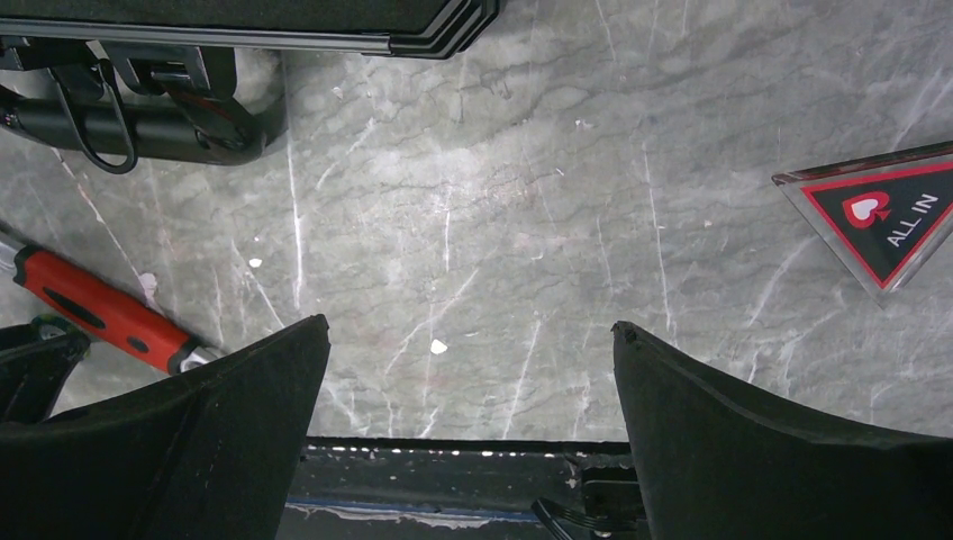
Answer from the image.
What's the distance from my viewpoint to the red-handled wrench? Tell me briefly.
It's roughly 280 mm from the lens.
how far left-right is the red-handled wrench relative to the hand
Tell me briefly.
Roughly 220 mm left for the red-handled wrench.
